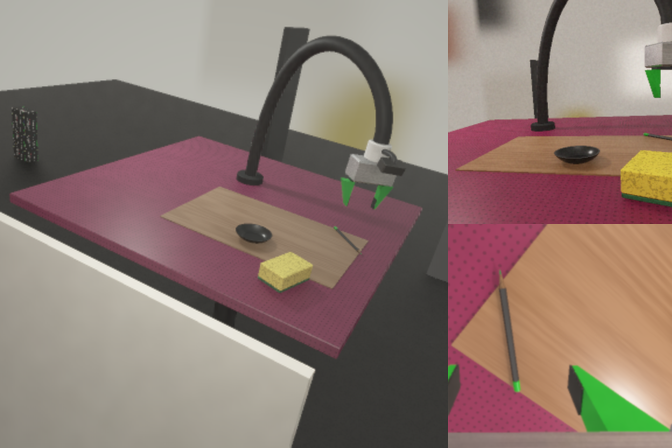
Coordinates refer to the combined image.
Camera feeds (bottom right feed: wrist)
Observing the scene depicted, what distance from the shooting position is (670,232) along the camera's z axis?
0.248 meters

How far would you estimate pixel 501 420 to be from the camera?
288 millimetres

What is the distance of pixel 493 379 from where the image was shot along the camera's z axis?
0.866 feet

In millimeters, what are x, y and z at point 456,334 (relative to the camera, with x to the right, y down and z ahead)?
(-122, -2, 232)

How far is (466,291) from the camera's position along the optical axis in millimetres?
219

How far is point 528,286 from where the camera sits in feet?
0.758

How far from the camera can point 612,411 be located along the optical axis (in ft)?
0.350

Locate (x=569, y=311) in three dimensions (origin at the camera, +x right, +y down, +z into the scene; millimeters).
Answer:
(9, -30, 253)

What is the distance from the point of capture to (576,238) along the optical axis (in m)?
0.226

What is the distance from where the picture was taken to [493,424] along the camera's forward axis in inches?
11.32

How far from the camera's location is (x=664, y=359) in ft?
1.007
